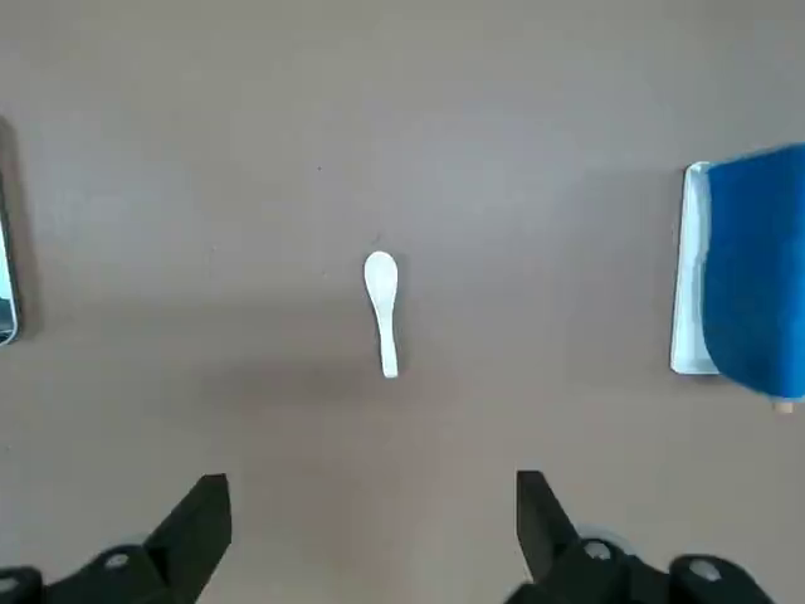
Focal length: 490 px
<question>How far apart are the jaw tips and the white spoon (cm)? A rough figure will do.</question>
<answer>About 39 cm straight-line.</answer>
